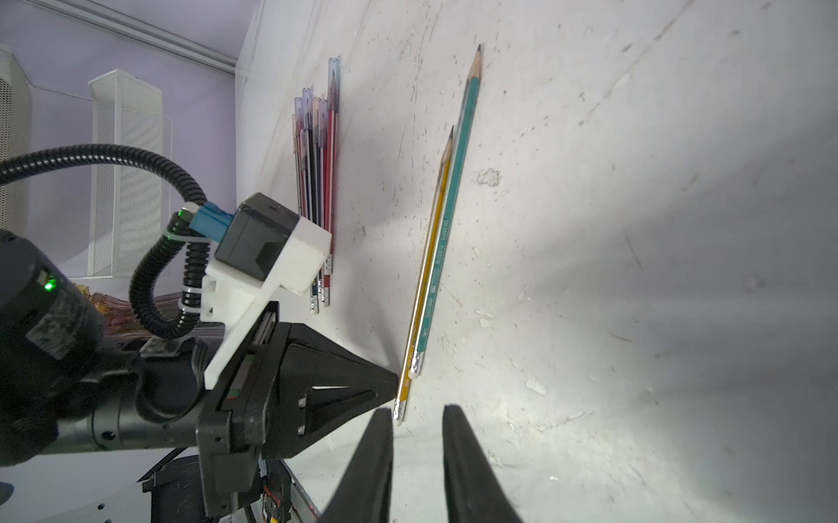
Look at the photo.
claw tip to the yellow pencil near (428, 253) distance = 10.6 cm
